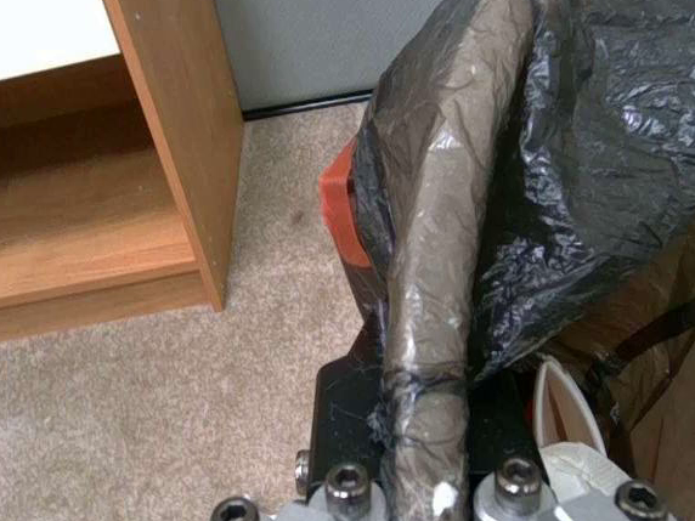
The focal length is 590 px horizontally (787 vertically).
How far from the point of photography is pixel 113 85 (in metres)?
0.925

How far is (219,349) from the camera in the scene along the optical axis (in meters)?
0.724

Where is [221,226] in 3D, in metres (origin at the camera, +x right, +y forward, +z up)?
(-0.166, 0.793, 0.033)

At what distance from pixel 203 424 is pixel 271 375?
87 mm

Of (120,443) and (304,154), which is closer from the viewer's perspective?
(120,443)

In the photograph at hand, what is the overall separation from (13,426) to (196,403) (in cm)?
22.6

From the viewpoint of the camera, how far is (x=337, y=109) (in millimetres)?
959

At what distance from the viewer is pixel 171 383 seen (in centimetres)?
70.6

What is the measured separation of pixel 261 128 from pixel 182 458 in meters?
0.454

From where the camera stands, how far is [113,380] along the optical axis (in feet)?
2.369

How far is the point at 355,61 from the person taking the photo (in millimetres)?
936

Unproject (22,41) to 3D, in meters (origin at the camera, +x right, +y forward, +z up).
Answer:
(-0.306, 0.566, 0.154)

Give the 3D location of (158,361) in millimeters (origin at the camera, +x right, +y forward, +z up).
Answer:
(-232, 728, -94)

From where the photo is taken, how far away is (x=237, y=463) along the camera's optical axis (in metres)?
0.634

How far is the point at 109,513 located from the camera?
24.55 inches

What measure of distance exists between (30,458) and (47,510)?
0.216ft

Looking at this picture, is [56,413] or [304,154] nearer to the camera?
[56,413]

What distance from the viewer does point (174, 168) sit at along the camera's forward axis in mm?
647

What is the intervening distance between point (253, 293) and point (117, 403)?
19.2 cm

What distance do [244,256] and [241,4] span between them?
11.25 inches
